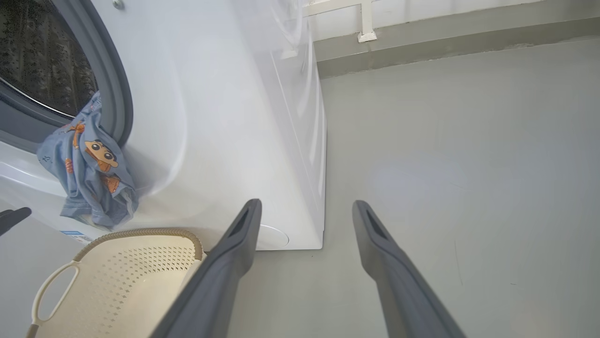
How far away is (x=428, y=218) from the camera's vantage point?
42.9 centimetres

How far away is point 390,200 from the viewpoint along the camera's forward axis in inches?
18.71

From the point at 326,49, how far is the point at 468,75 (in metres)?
0.483

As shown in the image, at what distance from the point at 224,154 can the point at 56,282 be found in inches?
17.48

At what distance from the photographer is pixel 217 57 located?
0.586ft

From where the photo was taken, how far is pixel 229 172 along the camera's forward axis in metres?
0.282

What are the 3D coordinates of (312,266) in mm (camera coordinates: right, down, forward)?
(20, 182, 429)

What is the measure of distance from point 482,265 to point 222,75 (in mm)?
456

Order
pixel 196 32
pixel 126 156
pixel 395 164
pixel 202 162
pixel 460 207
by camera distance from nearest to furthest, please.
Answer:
1. pixel 196 32
2. pixel 202 162
3. pixel 126 156
4. pixel 460 207
5. pixel 395 164

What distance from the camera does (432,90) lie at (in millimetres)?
661

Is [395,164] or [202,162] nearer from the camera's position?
[202,162]

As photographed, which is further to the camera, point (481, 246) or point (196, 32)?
point (481, 246)

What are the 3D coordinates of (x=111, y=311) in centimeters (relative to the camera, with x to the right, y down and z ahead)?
(-39.3, 29.2, 44.8)

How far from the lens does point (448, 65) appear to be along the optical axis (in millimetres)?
725

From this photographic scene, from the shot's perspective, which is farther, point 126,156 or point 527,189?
point 527,189

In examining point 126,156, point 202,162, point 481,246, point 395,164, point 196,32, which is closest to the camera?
point 196,32

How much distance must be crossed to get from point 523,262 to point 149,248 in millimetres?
658

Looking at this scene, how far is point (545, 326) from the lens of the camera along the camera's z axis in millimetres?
290

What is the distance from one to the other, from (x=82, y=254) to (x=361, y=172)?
59.2 centimetres

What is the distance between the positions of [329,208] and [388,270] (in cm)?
43.3

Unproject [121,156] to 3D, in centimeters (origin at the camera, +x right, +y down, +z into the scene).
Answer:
(-23.5, -1.7, 28.9)

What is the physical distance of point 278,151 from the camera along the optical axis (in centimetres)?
24.9

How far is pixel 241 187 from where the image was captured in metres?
0.302
